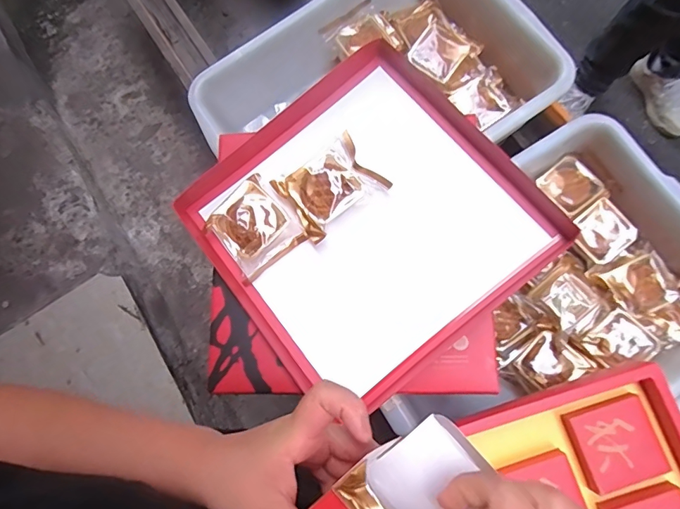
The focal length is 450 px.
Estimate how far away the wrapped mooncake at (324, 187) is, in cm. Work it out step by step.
Endpoints: (308, 239), (391, 181)
Real span: about 12.7 cm
Span in the image = sqrt((391 - 308)^2 + (239 - 181)^2) = 101 px
Depth = focal length * real span / span in the image = 450 * 12.7 / 101 = 56.6 cm
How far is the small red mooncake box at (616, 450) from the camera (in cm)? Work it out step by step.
Endpoints: (599, 403), (633, 484)
Real span: about 9.8 cm
Span in the image = sqrt((633 - 599)^2 + (484 - 403)^2) = 88 px
Depth = focal length * real span / span in the image = 450 * 9.8 / 88 = 50.1 cm
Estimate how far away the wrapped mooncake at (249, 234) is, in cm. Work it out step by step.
Endpoints: (229, 194), (281, 257)
Real span: about 10.4 cm
Span in the image = sqrt((281 - 229)^2 + (257 - 194)^2) = 82 px
Depth = focal length * real span / span in the image = 450 * 10.4 / 82 = 57.1 cm
